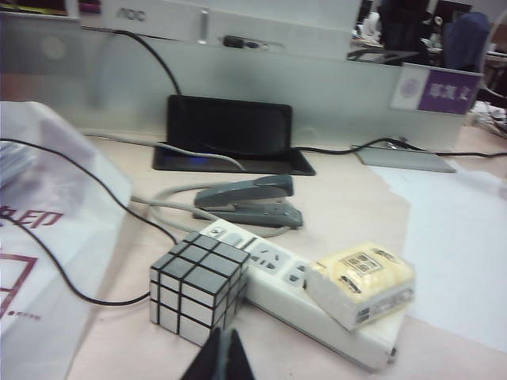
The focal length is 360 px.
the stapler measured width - 5.2 cm
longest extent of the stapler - 10.7 cm
